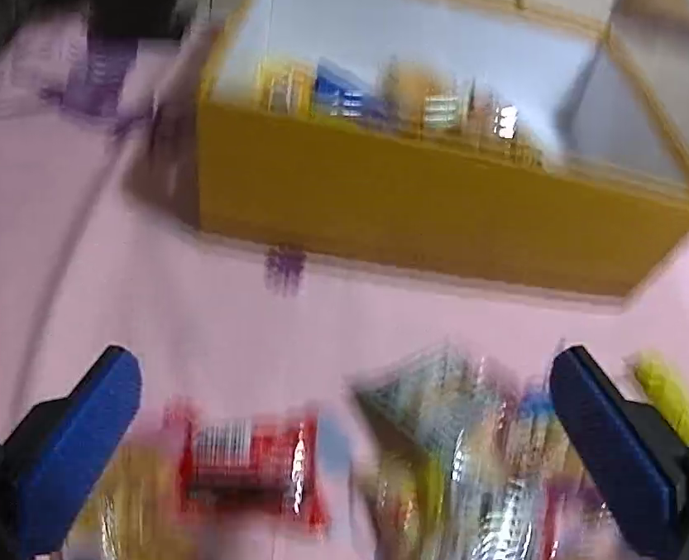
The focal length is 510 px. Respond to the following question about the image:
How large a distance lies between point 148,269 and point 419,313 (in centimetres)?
17.7

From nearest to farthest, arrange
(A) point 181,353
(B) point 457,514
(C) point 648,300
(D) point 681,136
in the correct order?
1. (B) point 457,514
2. (A) point 181,353
3. (C) point 648,300
4. (D) point 681,136

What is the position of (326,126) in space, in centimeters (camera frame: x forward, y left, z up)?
(24.1, 0.9, 7.5)

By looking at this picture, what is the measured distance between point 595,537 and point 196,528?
0.23 metres

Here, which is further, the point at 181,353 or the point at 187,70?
the point at 187,70

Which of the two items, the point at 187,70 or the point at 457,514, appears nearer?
the point at 457,514

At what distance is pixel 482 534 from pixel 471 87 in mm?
395

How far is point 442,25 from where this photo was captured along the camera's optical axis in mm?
408

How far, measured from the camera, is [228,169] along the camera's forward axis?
27.2 centimetres

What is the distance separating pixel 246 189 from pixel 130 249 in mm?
96

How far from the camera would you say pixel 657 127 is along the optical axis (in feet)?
1.07

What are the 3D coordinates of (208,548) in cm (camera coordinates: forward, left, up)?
(22.5, 6.7, -13.7)

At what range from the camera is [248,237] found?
0.32 meters

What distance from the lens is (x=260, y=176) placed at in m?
0.27

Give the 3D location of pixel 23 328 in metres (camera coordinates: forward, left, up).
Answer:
(0.264, 0.193, -0.036)

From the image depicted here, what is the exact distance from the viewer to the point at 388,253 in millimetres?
324

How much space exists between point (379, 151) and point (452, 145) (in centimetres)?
3.7

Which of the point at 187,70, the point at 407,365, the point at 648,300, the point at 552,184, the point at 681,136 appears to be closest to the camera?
the point at 552,184

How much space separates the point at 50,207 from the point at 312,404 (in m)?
0.23

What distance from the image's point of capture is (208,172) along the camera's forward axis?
0.905ft

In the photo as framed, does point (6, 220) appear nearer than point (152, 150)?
Yes

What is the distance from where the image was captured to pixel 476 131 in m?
0.37

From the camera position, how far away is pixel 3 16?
1.087 feet
